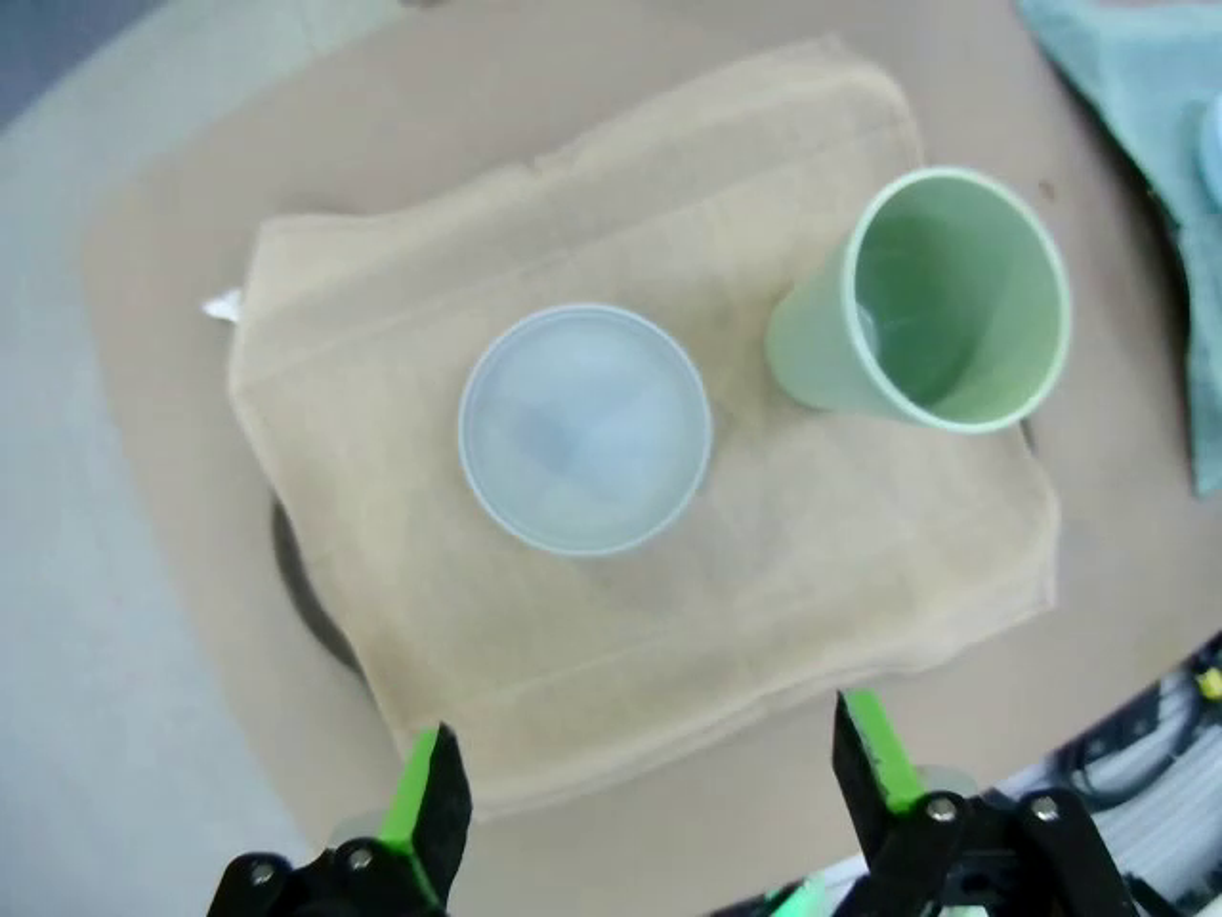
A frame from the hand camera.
The white bowl near (585, 428) is approximately 122 mm in width.
A straight line from the beige mat near (726, 574) to the white bowl near (585, 428) would be 116 mm long.
